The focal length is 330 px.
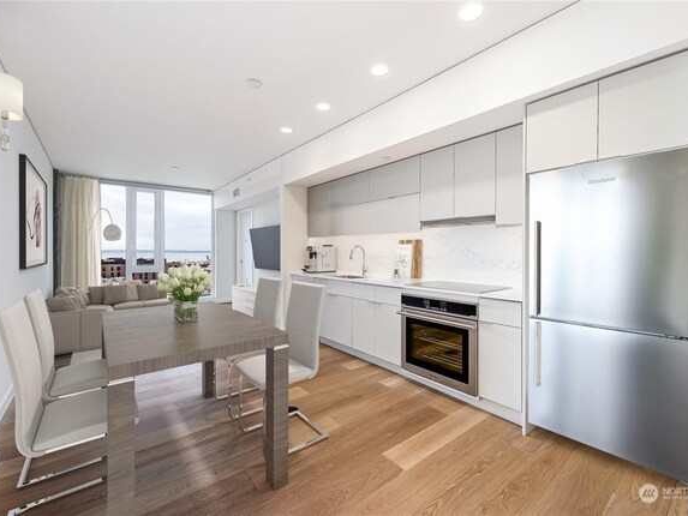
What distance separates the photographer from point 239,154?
4.89 meters

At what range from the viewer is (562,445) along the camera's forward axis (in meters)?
2.12

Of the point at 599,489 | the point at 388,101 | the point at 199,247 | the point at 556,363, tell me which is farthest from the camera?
the point at 199,247

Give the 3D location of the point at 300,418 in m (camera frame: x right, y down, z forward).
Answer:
(-0.32, 1.20, 2.49)

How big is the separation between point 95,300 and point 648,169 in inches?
248

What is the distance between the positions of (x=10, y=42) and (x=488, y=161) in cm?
361

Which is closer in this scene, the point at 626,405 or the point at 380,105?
the point at 626,405

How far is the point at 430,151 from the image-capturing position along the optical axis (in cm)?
333

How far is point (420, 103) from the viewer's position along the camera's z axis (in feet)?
9.19

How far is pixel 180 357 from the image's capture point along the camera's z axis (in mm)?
1504

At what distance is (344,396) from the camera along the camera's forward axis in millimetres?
2868

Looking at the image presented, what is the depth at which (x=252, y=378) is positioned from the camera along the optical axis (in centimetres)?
213

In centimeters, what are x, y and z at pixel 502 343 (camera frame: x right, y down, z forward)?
(117, 63, 242)

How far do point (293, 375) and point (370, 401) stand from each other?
0.96m

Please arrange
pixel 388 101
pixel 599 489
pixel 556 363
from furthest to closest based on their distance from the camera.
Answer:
pixel 388 101
pixel 556 363
pixel 599 489

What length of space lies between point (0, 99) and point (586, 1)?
123 inches

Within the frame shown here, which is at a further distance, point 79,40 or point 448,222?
point 448,222

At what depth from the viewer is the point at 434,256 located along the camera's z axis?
12.0ft

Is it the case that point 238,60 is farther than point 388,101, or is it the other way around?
point 388,101

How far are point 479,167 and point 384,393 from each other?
2.17 m

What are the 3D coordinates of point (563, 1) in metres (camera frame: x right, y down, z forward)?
(1.26, -1.47, 1.87)

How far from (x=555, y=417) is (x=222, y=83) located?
3.55 m

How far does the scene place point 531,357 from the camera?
220 centimetres
